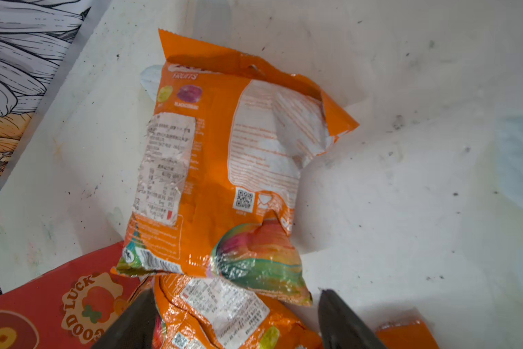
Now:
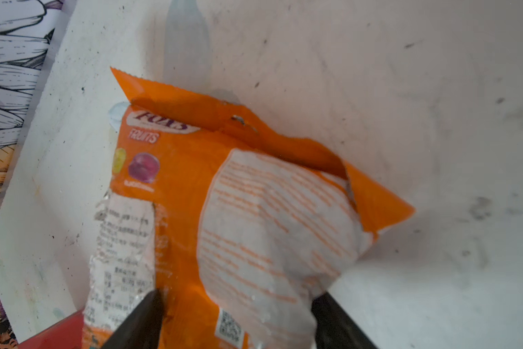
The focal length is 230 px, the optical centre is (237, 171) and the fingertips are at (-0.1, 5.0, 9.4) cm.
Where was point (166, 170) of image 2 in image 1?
[207, 93]
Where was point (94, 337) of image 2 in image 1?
[136, 224]
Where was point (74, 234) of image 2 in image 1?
[93, 186]
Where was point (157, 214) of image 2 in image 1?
[197, 125]
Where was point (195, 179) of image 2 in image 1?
[227, 98]
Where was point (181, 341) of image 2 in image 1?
[206, 215]
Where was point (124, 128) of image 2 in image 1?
[167, 73]
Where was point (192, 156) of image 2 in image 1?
[224, 85]
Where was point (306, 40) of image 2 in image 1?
[298, 17]
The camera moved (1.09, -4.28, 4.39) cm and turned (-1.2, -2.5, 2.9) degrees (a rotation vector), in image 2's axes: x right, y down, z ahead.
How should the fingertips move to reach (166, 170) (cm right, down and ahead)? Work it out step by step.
Same point in image 1: (207, 93)
Lens distortion: small, but non-square pixels can throw off triangulation
Depth ≈ 8.5 cm
Right of the camera = (x - centre x) × depth / focal length = (166 - 237) × 8.5 / 230 = -2.6 cm
Down from the camera = (y - centre y) × depth / focal length = (170 - 171) × 8.5 / 230 = 0.0 cm
Offset = (right, down, depth) - fingertips = (-2.6, 0.0, 8.5) - (-0.1, 5.0, 9.4) = (-2.5, -5.0, -0.9) cm
Would closing now pinch that exact spot? no
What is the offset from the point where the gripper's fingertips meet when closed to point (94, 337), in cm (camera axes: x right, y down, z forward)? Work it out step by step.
Same point in image 1: (136, 224)
Lens distortion: small
With the camera's turn undone = (136, 224) rotated by (1.2, 2.5, -2.9) degrees = (151, 223)
Parallax in y = 223 - 337 = -114 px
Pixels from centre = 223 - 171 = 52 px
Depth = (focal length × move down - pixels from centre × move ahead) / parallax = (230 × (-4.28) - 52 × 4.39) / (-114) = (-984.4 - 228.28) / (-114) = -1212.68 / (-114) = 10.6 cm
Right of the camera ≈ -6.6 cm
Down from the camera ≈ 7.2 cm
Offset = (right, down, depth) - fingertips = (-6.6, 7.2, 10.6) - (-0.1, 5.0, 9.4) = (-6.5, 2.2, 1.2) cm
Would closing now pinch that exact spot? no
